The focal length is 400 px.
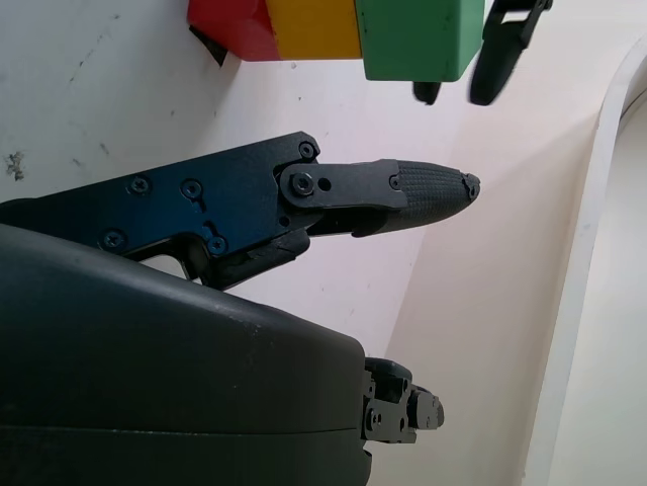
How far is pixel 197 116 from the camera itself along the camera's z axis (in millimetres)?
229

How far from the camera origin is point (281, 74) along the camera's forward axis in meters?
0.288

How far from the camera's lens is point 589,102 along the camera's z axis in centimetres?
69.5

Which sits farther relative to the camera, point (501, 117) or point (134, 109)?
point (501, 117)

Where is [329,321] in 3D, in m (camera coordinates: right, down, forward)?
(-0.003, 0.086, 0.445)

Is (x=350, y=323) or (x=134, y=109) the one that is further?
(x=350, y=323)

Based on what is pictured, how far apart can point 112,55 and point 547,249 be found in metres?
0.638

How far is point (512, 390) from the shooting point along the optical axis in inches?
22.64

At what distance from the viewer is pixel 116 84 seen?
0.185 metres

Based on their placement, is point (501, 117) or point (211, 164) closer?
point (211, 164)

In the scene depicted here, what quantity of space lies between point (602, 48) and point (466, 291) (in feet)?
1.723

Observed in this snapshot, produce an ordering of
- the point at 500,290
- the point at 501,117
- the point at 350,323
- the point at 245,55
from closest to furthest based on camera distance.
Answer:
the point at 245,55 → the point at 350,323 → the point at 500,290 → the point at 501,117

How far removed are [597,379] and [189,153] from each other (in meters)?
0.661

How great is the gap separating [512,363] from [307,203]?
0.597 metres

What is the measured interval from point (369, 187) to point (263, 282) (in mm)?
240

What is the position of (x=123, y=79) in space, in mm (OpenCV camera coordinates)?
(-99, -78, 187)

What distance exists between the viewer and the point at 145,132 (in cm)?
20.2

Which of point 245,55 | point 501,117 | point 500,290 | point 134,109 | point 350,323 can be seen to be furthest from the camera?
point 501,117

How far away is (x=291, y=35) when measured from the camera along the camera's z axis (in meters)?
0.201

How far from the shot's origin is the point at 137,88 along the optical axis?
19.4cm

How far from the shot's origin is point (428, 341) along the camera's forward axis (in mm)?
636

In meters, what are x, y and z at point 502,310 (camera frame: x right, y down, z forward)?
(0.266, 0.103, 0.618)

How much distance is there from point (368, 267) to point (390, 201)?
0.417m
